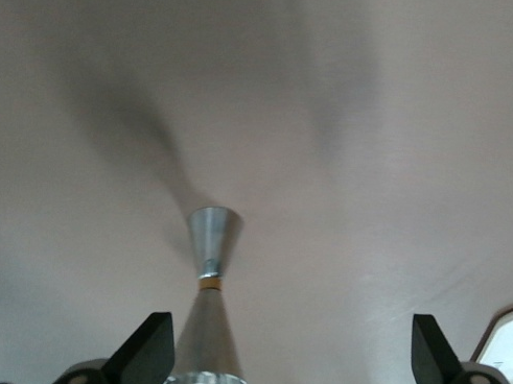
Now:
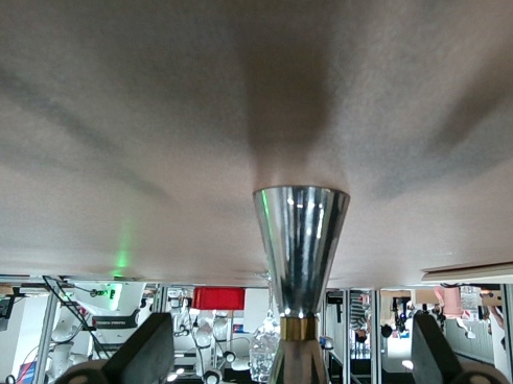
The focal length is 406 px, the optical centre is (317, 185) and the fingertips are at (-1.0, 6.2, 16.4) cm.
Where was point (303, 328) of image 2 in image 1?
[210, 282]
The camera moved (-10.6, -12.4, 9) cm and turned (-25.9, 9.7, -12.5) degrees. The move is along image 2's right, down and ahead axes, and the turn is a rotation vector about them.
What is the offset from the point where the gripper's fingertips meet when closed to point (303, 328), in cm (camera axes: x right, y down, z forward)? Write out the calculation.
In image 1: (210, 282)
Lens distortion: small
With the camera's turn undone = (210, 282) rotated by (25.9, -9.7, 12.5) degrees = (131, 61)
Shift in y = 61 - 328 = -267 px
Pixels from centre = 61 - 185 = -124 px
Depth = (focal length * move down - pixels from centre * move ahead) / shift = (406 * (-12.4) - (-124) * 9) / (-267) = (-5034.4 - (-1116)) / (-267) = -3918.4 / (-267) = 14.7 cm
Right of the camera = (x - centre x) * depth / focal length = (303 - 317) * 14.7 / 406 = -0.5 cm
Down from the camera = (y - centre y) * depth / focal length = (328 - 185) * 14.7 / 406 = 5.2 cm
From the fingertips = (right, down, depth) - fingertips = (-0.5, 5.2, 14.7) - (-1.0, 6.2, 16.4) = (0.5, -1.0, -1.7) cm
If I closed now, would that point be between the fingertips? maybe
